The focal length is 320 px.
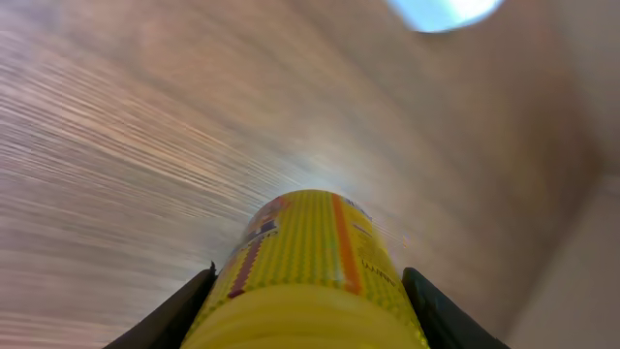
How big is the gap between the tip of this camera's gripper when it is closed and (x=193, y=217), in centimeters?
17.7

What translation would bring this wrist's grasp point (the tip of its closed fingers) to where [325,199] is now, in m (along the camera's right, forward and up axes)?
(0.006, 0.017, 0.025)

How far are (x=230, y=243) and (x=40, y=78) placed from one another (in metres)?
0.17

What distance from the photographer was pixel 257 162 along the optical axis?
0.858 ft

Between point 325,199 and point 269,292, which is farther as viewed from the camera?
point 325,199

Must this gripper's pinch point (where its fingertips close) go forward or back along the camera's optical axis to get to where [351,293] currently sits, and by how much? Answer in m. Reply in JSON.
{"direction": "back", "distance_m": 0.029}

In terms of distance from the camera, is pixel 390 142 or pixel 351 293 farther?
pixel 390 142

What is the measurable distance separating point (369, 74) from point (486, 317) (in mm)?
573

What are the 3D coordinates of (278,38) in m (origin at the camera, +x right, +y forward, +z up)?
(-0.025, 0.240, 0.105)

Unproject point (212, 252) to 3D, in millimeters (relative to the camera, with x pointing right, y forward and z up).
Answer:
(-83, 265, -65)

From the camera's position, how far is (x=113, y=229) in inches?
8.66

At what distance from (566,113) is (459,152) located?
0.28 m

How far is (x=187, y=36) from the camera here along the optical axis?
208mm

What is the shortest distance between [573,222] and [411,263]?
54.3 cm

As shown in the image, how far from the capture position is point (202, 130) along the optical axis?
23.1 cm

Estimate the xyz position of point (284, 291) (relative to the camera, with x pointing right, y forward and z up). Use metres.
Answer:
(-0.006, 0.066, -0.024)

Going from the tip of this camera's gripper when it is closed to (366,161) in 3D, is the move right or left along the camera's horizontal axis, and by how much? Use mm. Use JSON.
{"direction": "right", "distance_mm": 59}

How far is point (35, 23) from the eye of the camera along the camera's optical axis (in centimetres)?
17.0

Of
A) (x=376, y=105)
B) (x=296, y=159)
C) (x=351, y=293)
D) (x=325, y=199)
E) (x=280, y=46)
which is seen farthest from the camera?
(x=376, y=105)

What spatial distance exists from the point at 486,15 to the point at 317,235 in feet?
1.26

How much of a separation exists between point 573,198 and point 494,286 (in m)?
0.28

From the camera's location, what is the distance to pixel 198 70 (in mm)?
218

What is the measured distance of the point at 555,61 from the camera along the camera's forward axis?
0.46 metres

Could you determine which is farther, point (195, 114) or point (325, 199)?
point (195, 114)

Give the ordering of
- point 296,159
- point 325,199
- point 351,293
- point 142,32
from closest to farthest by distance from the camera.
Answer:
point 351,293, point 325,199, point 142,32, point 296,159

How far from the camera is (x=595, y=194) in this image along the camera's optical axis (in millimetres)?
724

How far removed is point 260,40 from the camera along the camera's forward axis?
233 mm
